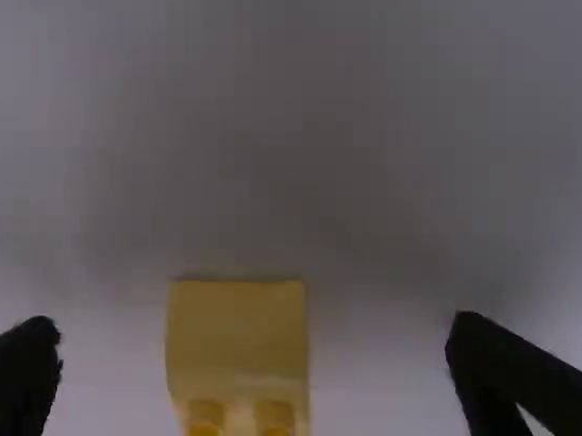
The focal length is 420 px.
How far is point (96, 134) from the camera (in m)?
0.085
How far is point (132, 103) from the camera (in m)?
0.081
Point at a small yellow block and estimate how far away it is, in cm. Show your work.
Location: (237, 335)
Edge pixels: (165, 357), (308, 357)
Size in the image = 308 - 165 = 143 px
Physical size ≈ 3.2 cm
Depth = focal length · physical size / size in the image = 420 · 3.2 / 143 = 9.4 cm
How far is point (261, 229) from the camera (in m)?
0.096
